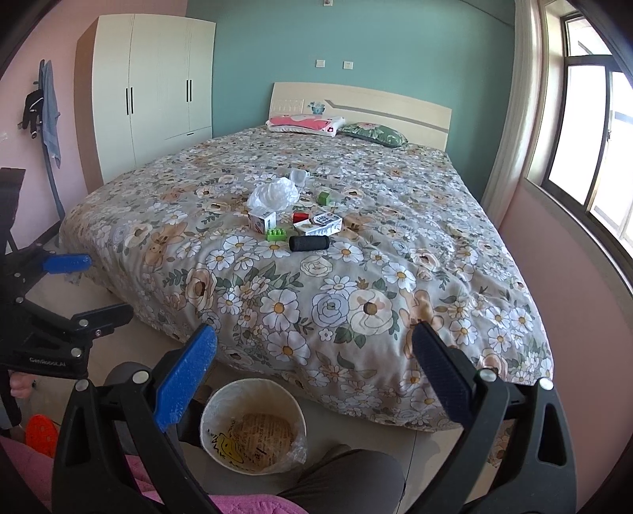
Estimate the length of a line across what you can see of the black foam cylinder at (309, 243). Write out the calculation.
Actual span ≈ 9.0 cm
Edge pixels: (289, 244), (329, 243)
Span in the image = √((329 − 289)² + (244 − 243)²) = 40 px
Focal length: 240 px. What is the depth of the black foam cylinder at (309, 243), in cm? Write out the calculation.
Distance from the camera = focal length × actual span ÷ span in the image = 240 × 9.0 ÷ 40 = 54.0 cm
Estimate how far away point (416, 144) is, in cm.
192.3
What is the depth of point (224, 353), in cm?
49.4
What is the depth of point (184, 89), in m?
1.90
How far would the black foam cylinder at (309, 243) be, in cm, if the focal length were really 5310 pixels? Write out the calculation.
Distance from the camera = focal length × actual span ÷ span in the image = 5310 × 9.0 ÷ 40 = 1194.8 cm
